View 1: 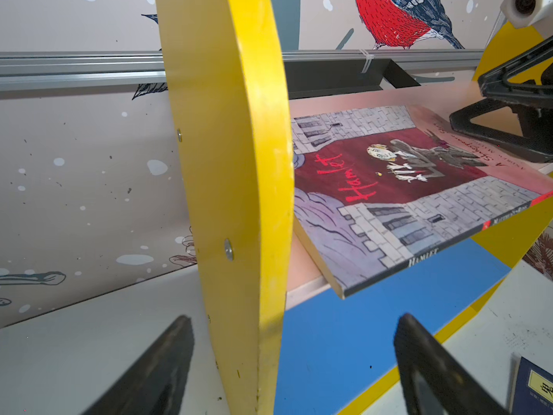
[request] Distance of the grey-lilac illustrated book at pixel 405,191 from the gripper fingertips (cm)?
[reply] 10.4cm
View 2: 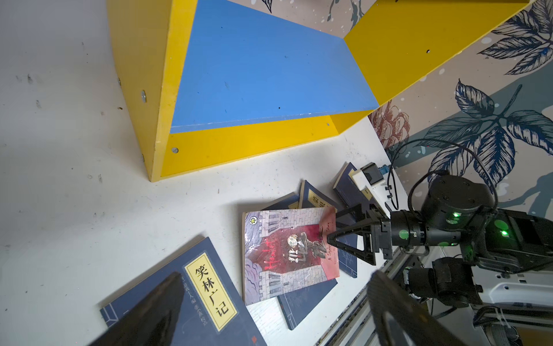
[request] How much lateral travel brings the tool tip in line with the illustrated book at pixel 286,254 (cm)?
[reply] right: 2.2cm
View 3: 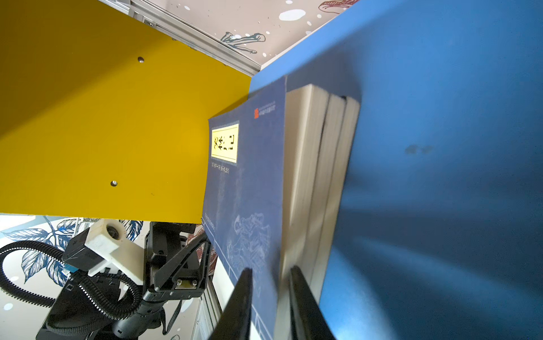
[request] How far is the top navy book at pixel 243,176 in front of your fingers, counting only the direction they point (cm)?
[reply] 5.6cm
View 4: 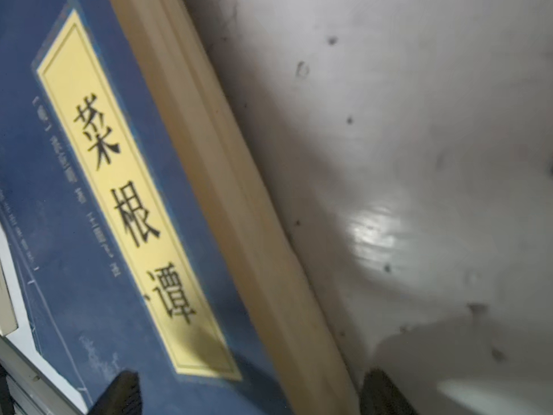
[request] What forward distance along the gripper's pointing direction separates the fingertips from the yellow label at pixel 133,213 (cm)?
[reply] 2.4cm
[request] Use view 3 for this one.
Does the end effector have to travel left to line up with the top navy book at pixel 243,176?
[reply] yes
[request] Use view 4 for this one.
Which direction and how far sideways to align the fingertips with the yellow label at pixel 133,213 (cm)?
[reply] left: 3.0cm
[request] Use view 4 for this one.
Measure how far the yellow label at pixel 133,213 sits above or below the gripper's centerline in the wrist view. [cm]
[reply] up: 3.3cm
